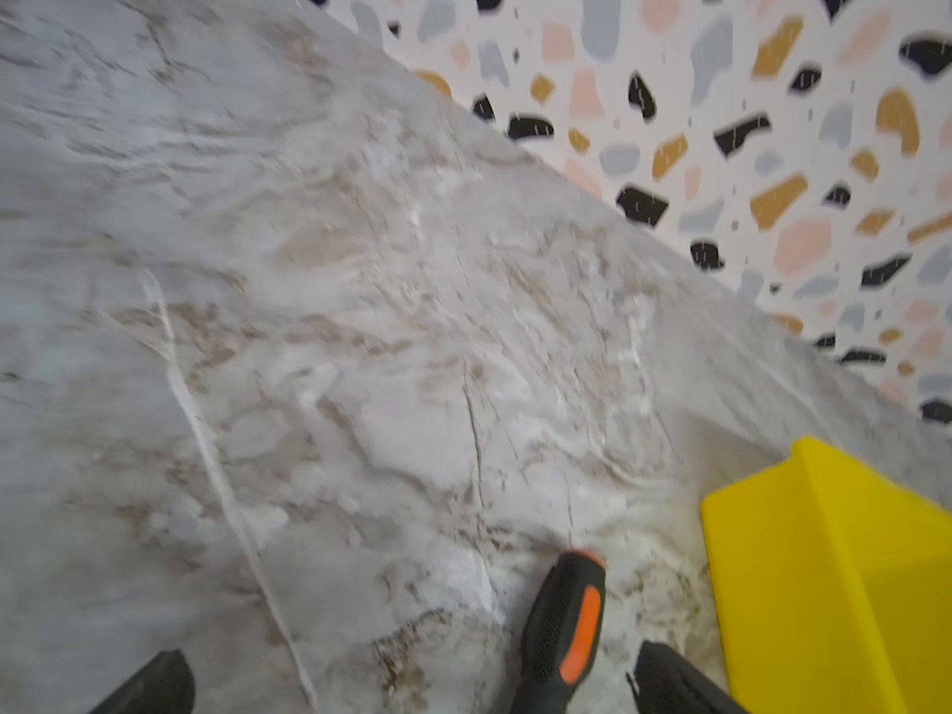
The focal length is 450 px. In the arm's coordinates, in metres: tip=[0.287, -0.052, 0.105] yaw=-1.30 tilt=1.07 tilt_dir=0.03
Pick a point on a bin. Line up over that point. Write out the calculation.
Bin: at (858, 624)
Spot straight below the gripper: (308, 694)
Gap right in the image ≈ 0.226 m
Gap up in the image ≈ 0.024 m
Image right, in the arm's axes = (cos(yaw), sin(yaw)) = (cos(-1.30), sin(-1.30)) = (0.267, -0.964)
Image up, in the arm's axes = (-sin(yaw), cos(yaw)) = (0.964, 0.267)
Move = gap right × image right + gap up × image up = 0.226 × (0.267, -0.964) + 0.024 × (0.964, 0.267) = (0.083, -0.211) m
Target = tip + move = (0.287, -0.052) + (0.083, -0.211) = (0.370, -0.263) m
Distance to move = √(0.083² + (-0.211)²) = 0.227 m
Lined up before moving (within 0.02 m)? 0.227 ≥ 0.02, so no
